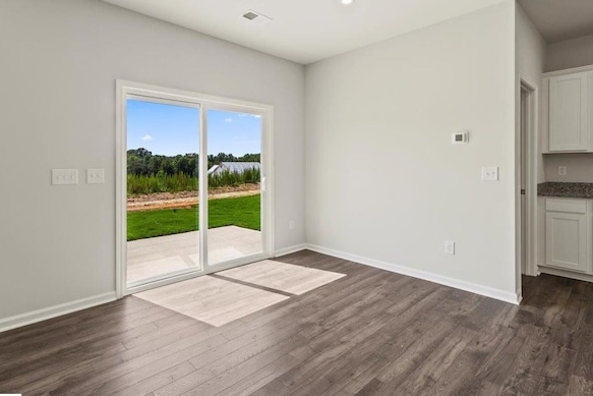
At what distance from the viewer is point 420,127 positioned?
3764 mm

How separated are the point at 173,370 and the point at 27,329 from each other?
57.7 inches

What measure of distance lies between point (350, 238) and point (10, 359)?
3624mm

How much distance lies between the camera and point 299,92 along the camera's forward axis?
502 cm

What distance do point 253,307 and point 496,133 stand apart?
2.88 meters

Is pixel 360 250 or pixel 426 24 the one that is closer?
pixel 426 24

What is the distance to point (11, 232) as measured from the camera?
2663 mm

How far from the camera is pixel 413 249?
3.90 m

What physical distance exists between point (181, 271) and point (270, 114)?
2.39m

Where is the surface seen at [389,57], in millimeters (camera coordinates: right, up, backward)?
(1143, 1734, -3994)

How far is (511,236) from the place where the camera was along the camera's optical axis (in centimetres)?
313

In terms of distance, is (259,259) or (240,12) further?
(259,259)

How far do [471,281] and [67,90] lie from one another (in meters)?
4.32

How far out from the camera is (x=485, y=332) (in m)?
2.58

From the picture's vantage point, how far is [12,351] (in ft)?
7.65

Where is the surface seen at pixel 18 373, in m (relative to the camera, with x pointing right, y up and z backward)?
(-1.76, -1.11, -2.09)

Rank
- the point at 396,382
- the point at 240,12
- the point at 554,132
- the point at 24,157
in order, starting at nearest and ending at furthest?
1. the point at 396,382
2. the point at 24,157
3. the point at 240,12
4. the point at 554,132

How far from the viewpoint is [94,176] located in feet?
10.1

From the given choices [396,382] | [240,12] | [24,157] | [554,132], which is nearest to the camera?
[396,382]

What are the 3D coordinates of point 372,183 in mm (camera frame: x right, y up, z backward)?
(1004, 189, -4281)

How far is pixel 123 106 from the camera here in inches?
127

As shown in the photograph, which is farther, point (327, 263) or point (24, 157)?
point (327, 263)

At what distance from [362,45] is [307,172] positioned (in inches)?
77.3
